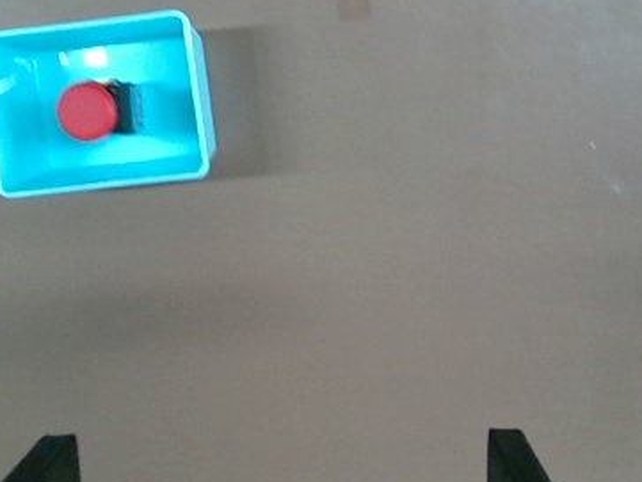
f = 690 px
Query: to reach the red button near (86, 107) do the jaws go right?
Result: Nope
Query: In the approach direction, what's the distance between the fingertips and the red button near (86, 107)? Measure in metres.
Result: Approx. 0.291 metres.
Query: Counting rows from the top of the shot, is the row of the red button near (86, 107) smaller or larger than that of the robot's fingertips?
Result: Smaller.
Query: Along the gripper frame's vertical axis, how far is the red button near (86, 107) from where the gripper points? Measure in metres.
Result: Up: 0.089 metres.
